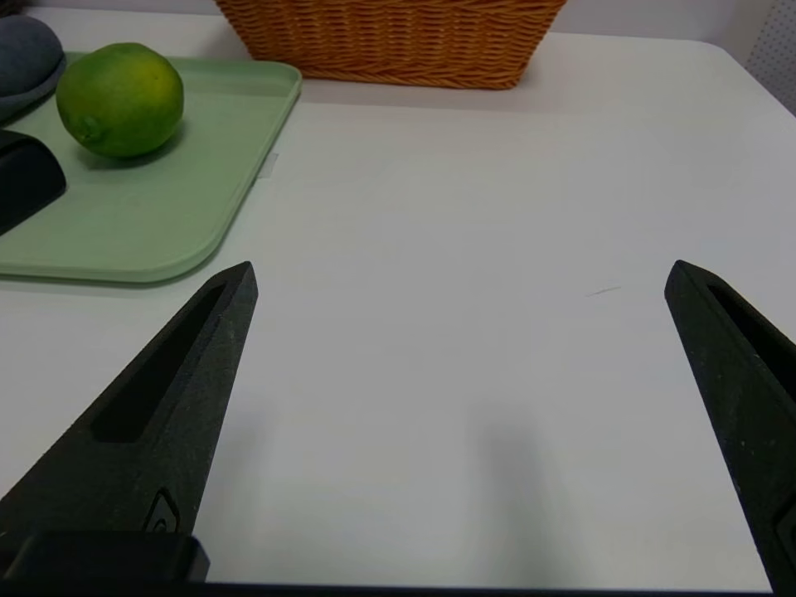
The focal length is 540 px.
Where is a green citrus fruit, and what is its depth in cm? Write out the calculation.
Position in the image: (118, 99)
Endpoints: (61, 119), (183, 83)
Apparent size = sqrt((183 - 61)**2 + (119 - 83)**2) = 127 px
True size ~ 7.1 cm
Depth = focal length * true size / apparent size = 540 * 7.1 / 127 = 30.2 cm
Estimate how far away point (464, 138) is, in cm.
38.1
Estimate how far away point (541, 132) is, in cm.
39.2
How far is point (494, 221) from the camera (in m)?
0.308
